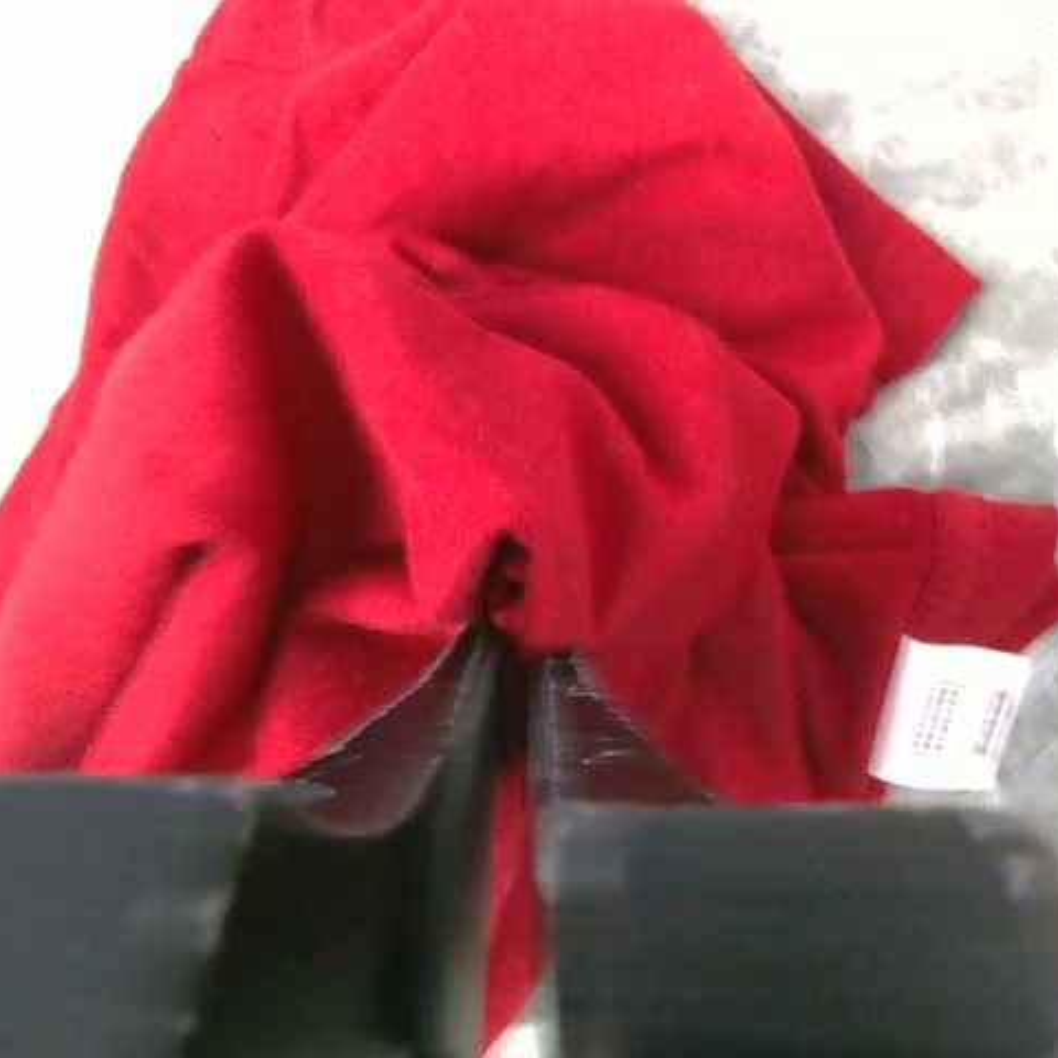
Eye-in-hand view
The width of the small white tag @ x=953, y=695 is 2.2 centimeters.
The vector from the red cloth @ x=468, y=276 to the small white tag @ x=953, y=695 has a length of 11.9 centimeters.
